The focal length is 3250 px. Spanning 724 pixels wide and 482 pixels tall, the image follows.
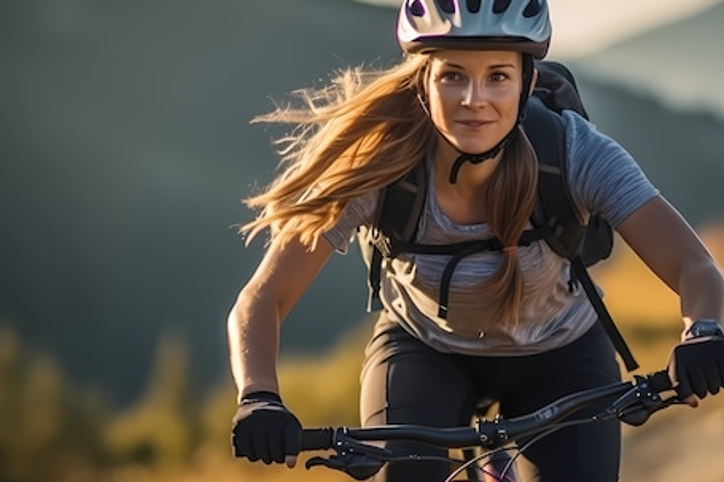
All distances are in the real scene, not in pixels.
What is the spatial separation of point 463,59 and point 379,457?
1.03 m

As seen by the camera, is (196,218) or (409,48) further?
(196,218)

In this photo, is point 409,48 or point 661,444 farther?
point 661,444

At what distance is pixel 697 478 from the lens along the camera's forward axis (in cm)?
1464

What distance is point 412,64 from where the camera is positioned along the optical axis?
6.84 m

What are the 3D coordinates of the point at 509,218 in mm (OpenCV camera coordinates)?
(298, -45, 6536)

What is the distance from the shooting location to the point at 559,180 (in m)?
6.56

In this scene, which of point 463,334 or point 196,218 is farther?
point 196,218

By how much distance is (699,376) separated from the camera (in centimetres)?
571

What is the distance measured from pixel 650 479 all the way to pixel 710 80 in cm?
221

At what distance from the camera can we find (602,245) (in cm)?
711

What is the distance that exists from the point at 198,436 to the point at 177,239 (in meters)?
1.02

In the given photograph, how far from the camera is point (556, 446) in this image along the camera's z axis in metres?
6.61

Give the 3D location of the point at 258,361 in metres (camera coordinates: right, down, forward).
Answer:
(-0.20, 0.24, 6.38)

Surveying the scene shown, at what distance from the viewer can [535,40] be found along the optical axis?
258 inches

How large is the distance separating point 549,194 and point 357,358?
9.05 meters

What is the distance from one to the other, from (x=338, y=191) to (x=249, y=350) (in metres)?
0.38

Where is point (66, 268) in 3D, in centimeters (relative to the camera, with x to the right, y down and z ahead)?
(-143, 13, 1571)

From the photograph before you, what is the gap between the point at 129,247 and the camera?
15925 millimetres

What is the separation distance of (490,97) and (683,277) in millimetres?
523

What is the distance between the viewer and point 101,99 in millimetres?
15876
